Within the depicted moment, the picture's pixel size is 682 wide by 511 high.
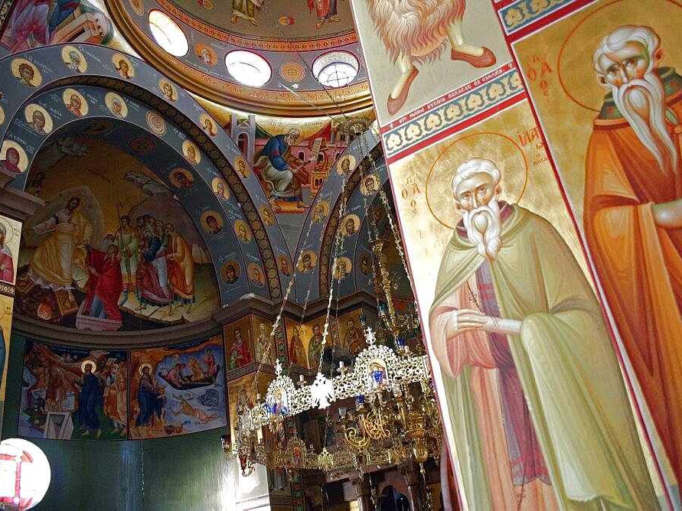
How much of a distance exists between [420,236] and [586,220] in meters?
1.28

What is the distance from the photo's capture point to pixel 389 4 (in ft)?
18.4

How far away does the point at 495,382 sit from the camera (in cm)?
427

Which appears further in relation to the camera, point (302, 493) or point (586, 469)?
point (302, 493)

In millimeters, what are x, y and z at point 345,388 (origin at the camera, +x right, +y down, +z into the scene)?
(54, 1608, 7162)

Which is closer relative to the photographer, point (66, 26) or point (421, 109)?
point (421, 109)

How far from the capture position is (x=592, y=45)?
4392mm

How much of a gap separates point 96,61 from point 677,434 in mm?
10288

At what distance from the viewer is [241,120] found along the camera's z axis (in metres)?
13.3

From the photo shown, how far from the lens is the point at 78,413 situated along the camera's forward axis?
11165 mm

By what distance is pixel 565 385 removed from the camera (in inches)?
157

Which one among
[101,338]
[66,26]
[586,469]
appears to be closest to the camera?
[586,469]

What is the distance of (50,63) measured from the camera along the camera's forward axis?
9.47 m

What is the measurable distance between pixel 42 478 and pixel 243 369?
155 inches

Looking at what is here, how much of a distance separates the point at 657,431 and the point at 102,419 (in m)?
10.4

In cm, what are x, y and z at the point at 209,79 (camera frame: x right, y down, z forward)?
(-291, -388, 1308)

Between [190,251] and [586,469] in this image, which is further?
[190,251]

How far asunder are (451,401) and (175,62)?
34.0ft

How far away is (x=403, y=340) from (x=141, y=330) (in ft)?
23.1

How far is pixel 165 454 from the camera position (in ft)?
38.5

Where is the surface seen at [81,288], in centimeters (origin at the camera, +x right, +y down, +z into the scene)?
(-532, 68, 1211)

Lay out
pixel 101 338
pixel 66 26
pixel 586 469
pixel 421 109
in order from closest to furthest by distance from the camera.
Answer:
pixel 586 469, pixel 421 109, pixel 66 26, pixel 101 338

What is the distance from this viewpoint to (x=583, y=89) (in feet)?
14.3
